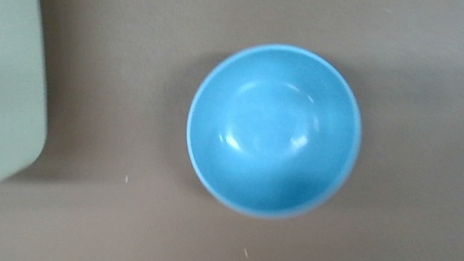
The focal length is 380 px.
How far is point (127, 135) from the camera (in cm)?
34.5
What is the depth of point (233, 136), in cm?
32.7
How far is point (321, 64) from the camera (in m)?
0.28
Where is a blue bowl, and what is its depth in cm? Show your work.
Pixel: (274, 123)
Edge pixels: (187, 131), (360, 131)
Size in pixels = 360 - 187 = 173 px
Physical size ≈ 13.7 cm
Depth = focal length × physical size / size in pixels = 380 × 13.7 / 173 = 30.1 cm
